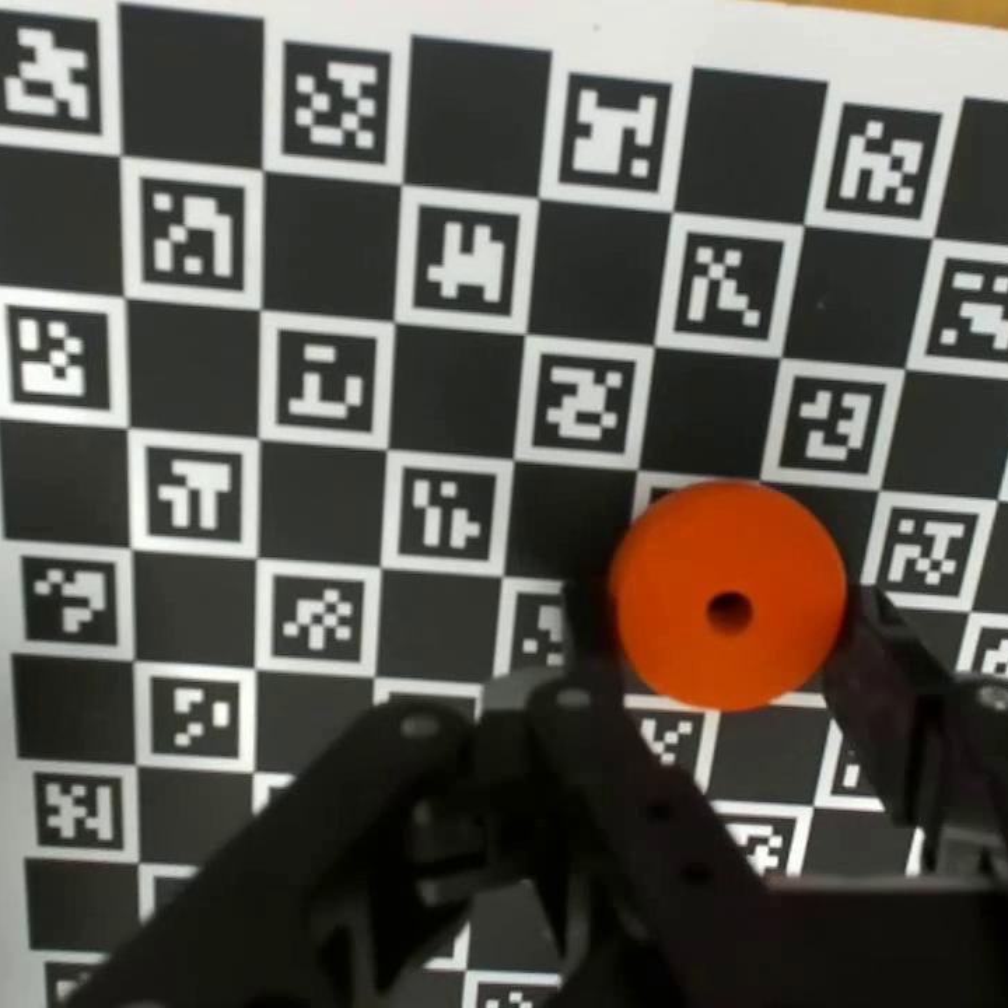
**Question:** Please work out how wide the orange disc is.
**Answer:** 1.4 in

**Question:** Please tell me the depth of the orange disc as seen from the camera.
**Answer:** 6.1 in

